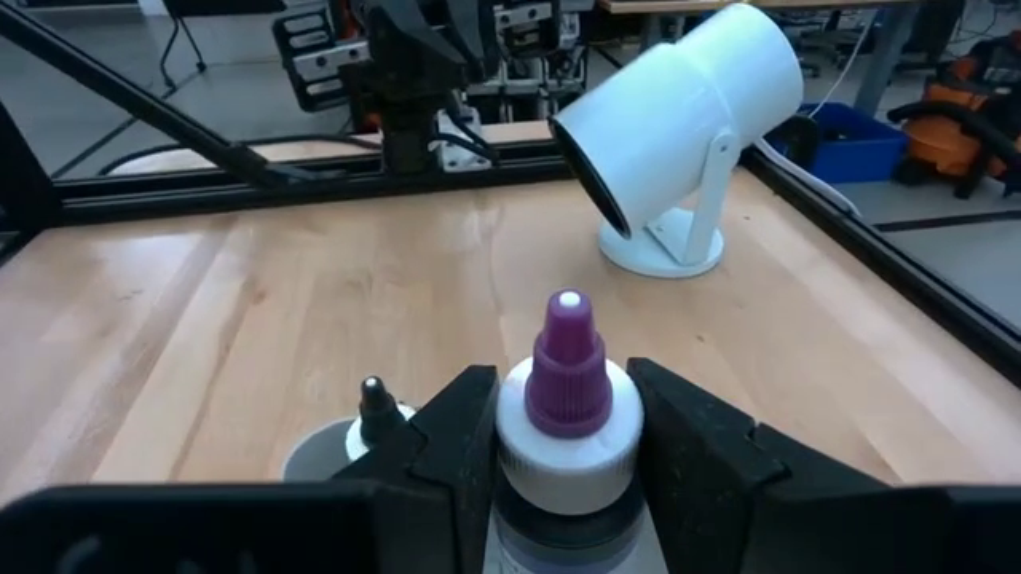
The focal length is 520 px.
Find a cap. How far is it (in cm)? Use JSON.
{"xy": [568, 393], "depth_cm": 8.1}
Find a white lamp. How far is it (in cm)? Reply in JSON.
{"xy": [654, 134], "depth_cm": 33.6}
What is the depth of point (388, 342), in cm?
35.9
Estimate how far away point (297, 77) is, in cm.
31.8
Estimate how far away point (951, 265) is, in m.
1.79
